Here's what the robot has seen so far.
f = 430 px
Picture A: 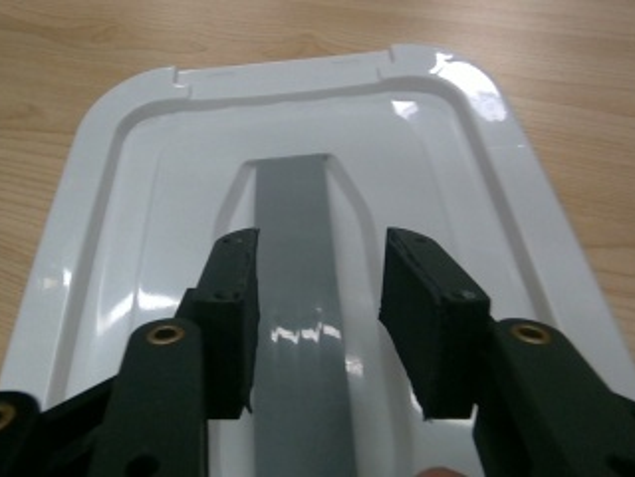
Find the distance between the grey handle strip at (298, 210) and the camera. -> 14cm
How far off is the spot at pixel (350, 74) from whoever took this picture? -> 18cm
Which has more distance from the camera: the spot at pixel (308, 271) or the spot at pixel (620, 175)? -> The spot at pixel (620, 175)
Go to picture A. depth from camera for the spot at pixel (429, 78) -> 18cm
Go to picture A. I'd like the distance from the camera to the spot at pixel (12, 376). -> 12cm
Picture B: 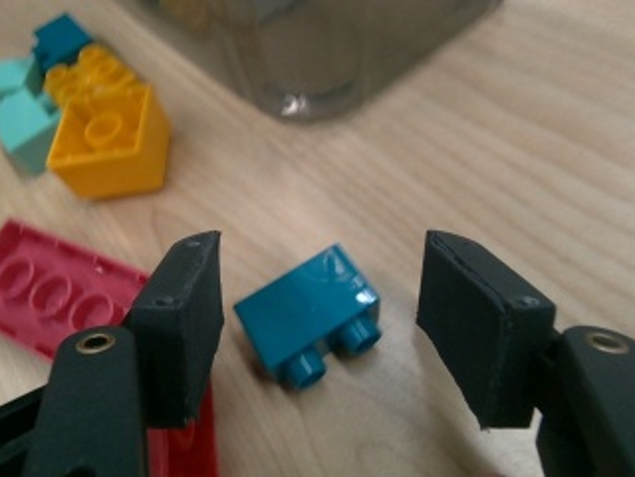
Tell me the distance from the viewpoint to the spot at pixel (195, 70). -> 18cm
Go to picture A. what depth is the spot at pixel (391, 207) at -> 15cm
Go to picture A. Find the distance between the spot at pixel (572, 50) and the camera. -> 20cm
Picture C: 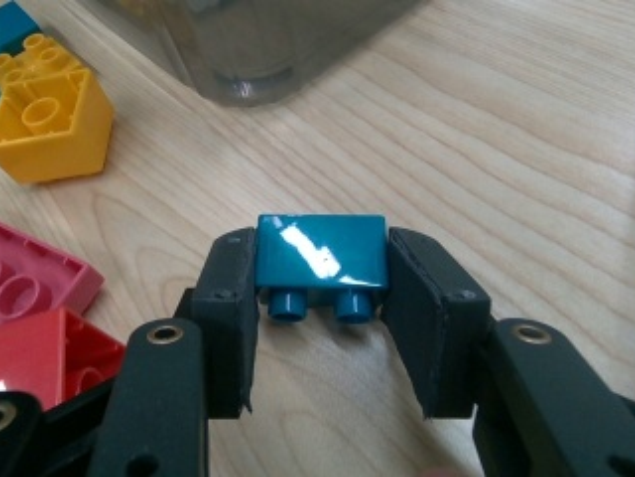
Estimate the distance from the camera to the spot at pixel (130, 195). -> 14cm
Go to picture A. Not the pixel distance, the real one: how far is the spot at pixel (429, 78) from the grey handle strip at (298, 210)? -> 9cm
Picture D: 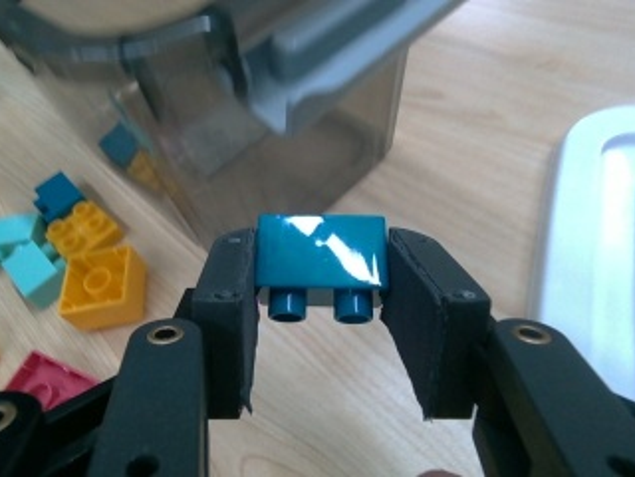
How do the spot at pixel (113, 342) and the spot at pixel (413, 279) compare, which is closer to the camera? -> The spot at pixel (413, 279)
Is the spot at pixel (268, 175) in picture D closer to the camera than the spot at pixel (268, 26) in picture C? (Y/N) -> N
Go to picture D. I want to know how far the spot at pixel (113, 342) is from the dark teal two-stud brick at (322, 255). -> 15cm
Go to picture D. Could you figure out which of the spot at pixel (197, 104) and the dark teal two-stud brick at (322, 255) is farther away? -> The spot at pixel (197, 104)
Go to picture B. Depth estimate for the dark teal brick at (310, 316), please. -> 11cm
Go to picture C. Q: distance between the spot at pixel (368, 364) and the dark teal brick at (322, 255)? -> 3cm
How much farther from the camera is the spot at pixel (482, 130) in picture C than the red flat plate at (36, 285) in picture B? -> 2cm
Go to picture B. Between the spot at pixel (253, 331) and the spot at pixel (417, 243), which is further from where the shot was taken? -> The spot at pixel (417, 243)
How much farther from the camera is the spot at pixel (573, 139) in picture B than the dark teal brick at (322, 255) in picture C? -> 5cm
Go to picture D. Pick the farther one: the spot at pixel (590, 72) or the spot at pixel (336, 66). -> The spot at pixel (590, 72)
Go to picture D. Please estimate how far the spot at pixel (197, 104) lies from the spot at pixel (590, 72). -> 26cm
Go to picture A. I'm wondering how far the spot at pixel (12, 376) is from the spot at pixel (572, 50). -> 25cm
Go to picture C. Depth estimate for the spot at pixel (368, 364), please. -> 11cm
